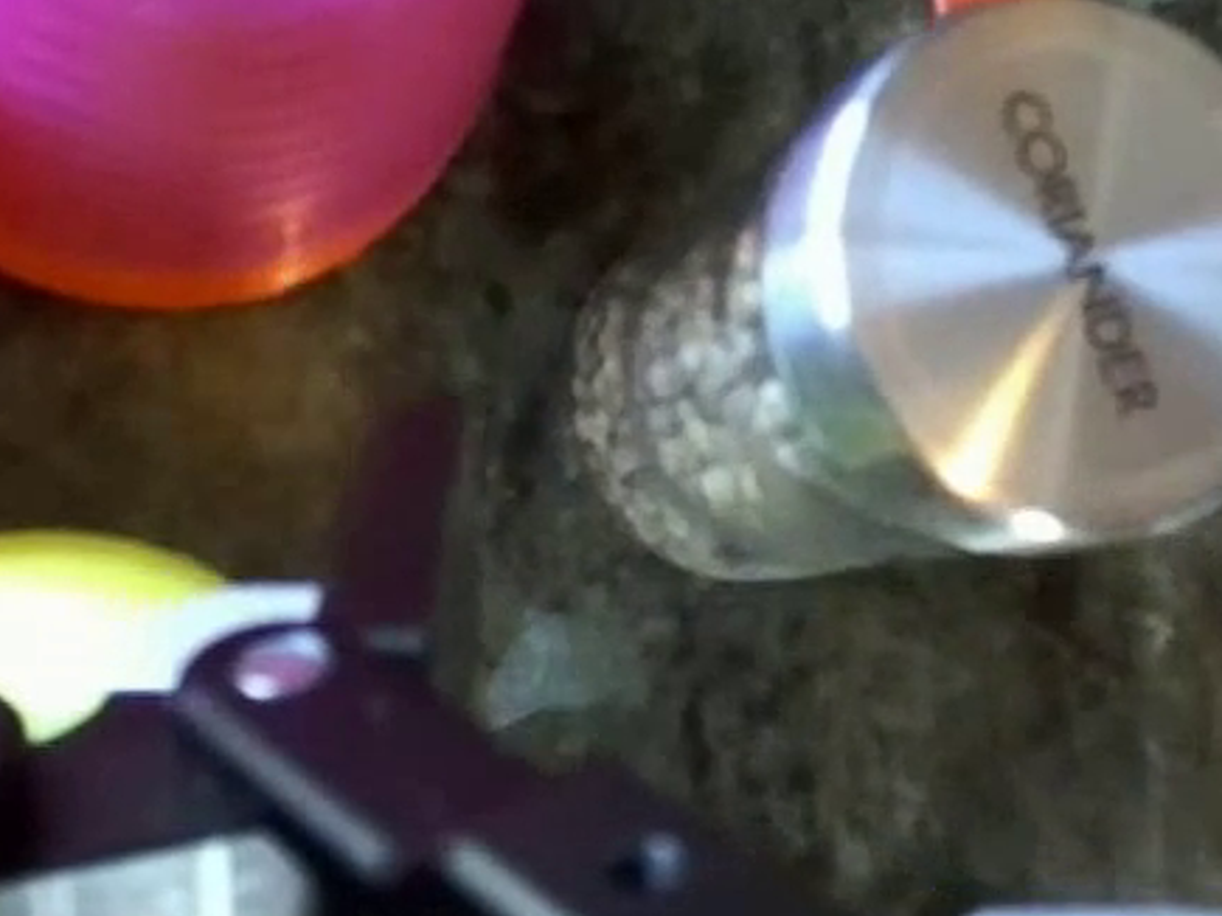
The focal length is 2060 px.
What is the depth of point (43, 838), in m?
0.110
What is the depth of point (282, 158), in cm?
18.8
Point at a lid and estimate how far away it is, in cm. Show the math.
Position in the image: (1037, 271)
Edges: (925, 32), (1156, 529)
Apparent span = √((1156 − 925)² + (529 − 32)²) = 548 px
Physical span ≈ 4.2 cm
Depth = focal length × physical span / apparent span = 2060 × 4.2 / 548 = 15.8 cm
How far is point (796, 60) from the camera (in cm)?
25.8
